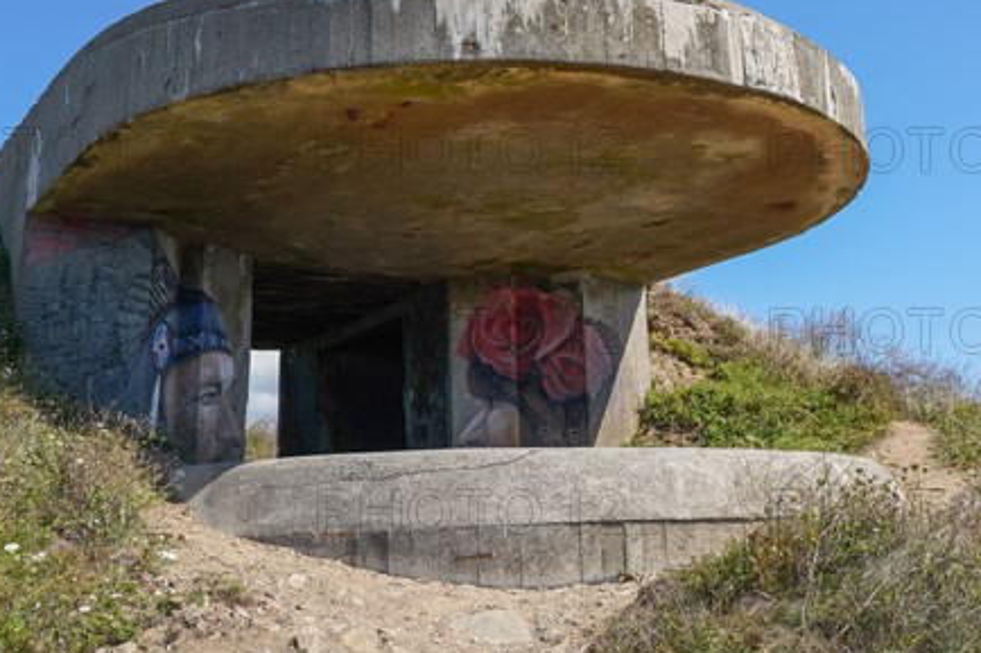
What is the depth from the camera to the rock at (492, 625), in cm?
594.1
